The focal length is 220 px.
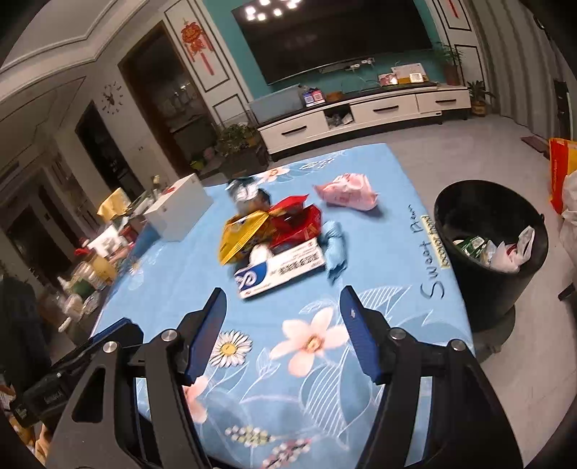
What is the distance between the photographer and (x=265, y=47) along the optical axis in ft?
4.862

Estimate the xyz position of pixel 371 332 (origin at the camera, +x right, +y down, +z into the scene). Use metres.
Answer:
(0.034, 0.039, 0.078)

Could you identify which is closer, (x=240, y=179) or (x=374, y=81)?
(x=240, y=179)

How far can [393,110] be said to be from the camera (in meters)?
1.486

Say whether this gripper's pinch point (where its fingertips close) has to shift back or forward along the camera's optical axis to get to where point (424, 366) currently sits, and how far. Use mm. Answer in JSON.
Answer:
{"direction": "back", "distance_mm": 70}

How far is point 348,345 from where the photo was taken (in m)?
0.215

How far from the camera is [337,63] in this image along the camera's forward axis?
4.965ft

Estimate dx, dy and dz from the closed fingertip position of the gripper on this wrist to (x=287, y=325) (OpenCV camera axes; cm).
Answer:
(0.1, 7.8, 13.7)

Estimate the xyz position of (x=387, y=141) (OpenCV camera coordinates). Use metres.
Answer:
(0.808, -0.744, 1.520)

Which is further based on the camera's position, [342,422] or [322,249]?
[322,249]

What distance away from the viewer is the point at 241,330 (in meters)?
0.285

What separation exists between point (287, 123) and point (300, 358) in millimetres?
1876

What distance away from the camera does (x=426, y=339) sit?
0.587ft

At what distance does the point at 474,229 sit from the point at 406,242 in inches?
8.30

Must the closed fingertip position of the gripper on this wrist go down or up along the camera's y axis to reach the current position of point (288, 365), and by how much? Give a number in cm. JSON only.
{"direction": "down", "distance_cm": 11.2}

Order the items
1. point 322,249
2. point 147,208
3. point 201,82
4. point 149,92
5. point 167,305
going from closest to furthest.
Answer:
point 322,249 < point 167,305 < point 147,208 < point 201,82 < point 149,92

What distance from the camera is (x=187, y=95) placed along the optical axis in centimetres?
273.8

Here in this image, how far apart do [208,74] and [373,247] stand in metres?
2.374

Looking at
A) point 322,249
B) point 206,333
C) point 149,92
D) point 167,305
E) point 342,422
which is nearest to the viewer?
point 206,333

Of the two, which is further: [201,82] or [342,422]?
[201,82]

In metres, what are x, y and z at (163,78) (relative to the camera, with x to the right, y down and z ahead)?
(-1.736, -2.238, 2.220)

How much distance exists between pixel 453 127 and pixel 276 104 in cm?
158.2

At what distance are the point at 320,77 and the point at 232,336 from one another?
2.131 m

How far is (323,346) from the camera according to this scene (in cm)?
22.6

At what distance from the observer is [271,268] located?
317 mm

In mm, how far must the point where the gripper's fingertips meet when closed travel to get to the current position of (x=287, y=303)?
172

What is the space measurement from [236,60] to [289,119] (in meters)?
0.866
